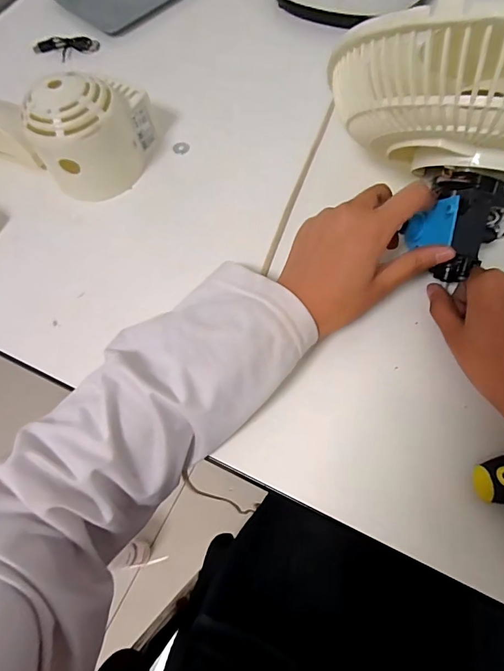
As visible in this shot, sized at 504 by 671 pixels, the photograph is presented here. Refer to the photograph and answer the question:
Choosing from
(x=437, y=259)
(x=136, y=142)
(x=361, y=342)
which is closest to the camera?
(x=437, y=259)

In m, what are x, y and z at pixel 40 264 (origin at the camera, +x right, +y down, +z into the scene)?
(-0.181, -0.060, 0.370)

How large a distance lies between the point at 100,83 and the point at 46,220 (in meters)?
0.127

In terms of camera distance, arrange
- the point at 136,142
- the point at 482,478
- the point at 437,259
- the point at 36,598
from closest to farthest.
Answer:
the point at 36,598 < the point at 482,478 < the point at 437,259 < the point at 136,142

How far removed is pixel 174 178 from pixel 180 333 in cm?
19.4

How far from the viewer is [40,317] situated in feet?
1.136

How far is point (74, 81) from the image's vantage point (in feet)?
1.132

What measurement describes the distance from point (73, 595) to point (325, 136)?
1.358 feet

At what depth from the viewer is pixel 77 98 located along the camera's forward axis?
0.340 metres

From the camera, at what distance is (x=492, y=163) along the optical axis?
0.268 metres

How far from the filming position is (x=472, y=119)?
248mm

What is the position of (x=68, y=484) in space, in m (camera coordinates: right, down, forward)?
(-0.100, 0.082, 0.232)

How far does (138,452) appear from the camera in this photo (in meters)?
0.252

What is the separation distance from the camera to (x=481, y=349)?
0.247 meters

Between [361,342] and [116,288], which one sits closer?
[361,342]

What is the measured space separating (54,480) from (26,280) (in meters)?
0.203

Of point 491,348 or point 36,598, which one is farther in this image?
point 491,348

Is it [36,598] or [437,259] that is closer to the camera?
[36,598]

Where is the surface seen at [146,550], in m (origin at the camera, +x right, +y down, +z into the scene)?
(-0.228, 0.471, 0.909)

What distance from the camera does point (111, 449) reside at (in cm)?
23.8

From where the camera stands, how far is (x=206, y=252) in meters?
0.369

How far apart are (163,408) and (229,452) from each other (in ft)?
0.217

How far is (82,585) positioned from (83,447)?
0.282 feet
